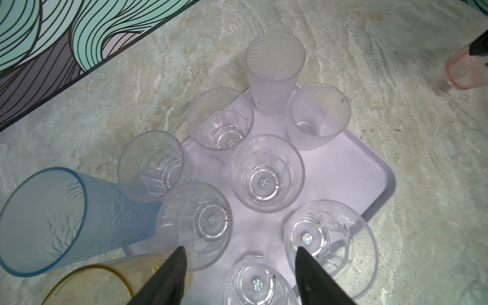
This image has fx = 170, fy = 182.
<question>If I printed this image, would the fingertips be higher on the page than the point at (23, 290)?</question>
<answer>Yes.</answer>
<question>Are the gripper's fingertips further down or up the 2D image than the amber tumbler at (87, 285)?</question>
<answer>Up.</answer>
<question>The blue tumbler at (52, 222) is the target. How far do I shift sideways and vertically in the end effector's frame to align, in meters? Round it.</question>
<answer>0.20 m to the left; 0.05 m down.</answer>
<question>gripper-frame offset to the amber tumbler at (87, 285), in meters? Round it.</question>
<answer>0.12 m to the left; 0.05 m down; 0.02 m forward.</answer>
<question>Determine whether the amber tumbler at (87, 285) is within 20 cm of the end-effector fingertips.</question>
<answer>Yes.</answer>
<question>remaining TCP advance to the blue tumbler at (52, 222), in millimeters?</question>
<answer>74 mm.</answer>
